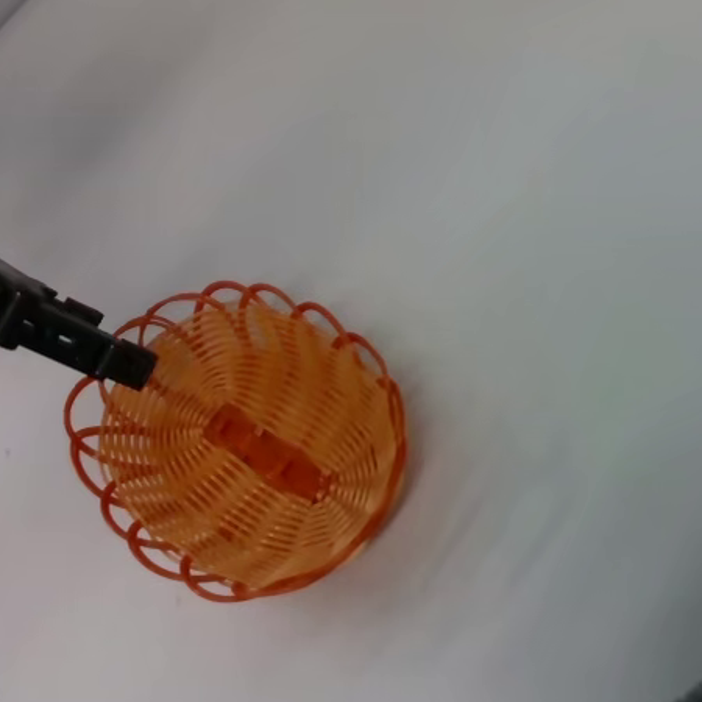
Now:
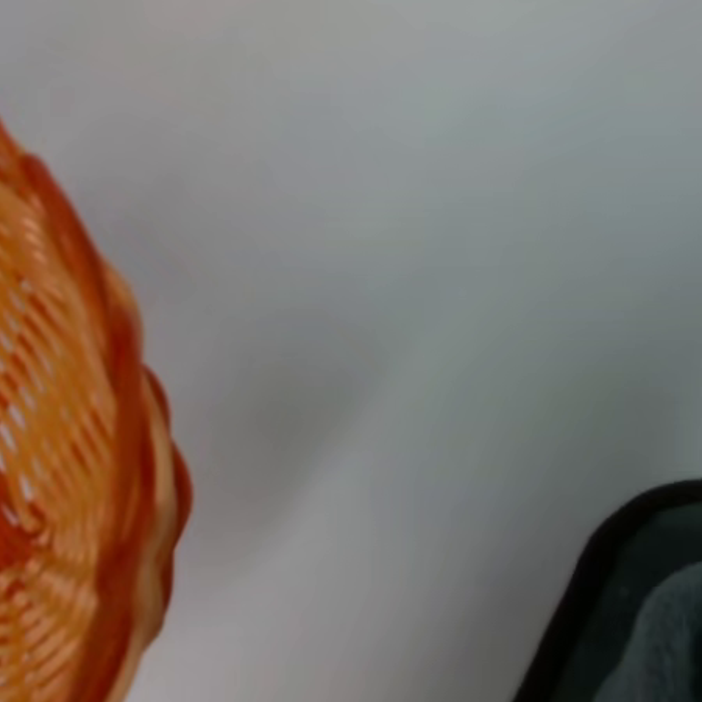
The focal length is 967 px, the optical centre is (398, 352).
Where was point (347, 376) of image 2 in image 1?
[520, 460]
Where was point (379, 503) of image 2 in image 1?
[547, 565]
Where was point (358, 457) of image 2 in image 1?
[529, 527]
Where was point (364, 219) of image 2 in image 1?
[533, 331]
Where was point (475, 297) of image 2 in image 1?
[626, 397]
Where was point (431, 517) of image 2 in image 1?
[590, 578]
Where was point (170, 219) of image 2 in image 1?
[377, 330]
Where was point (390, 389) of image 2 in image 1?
[556, 471]
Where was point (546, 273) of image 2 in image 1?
[687, 378]
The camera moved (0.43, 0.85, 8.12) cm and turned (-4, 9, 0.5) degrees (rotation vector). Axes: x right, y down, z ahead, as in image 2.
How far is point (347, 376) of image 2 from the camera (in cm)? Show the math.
Match in image 1: (520, 460)
Lens distortion: small
Without the rotation = (520, 460) rotated by (4, -9, -0.5) degrees = (368, 391)
Disparity in x = 368 − 347 = 21 px
Pixels from centre = 368 − 398 = -30 px
Depth = (focal length × move right − pixels from centre × move ahead) / disparity = (967 × 0.43 − (-30) × 8.12) / 21 = (415.81 − (-243.6)) / 21 = 659.41 / 21 = 31.4 cm
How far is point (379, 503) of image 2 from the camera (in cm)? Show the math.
Match in image 1: (547, 565)
Lens distortion: small
Without the rotation = (547, 565) rotated by (4, -9, -0.5) degrees = (394, 492)
Disparity in x = 394 − 379 = 15 px
Pixels from centre = 394 − 398 = -4 px
Depth = (focal length × move right − pixels from centre × move ahead) / disparity = (967 × 0.43 − (-4) × 8.12) / 15 = (415.81 − (-32.48)) / 15 = 448.29 / 15 = 29.9 cm
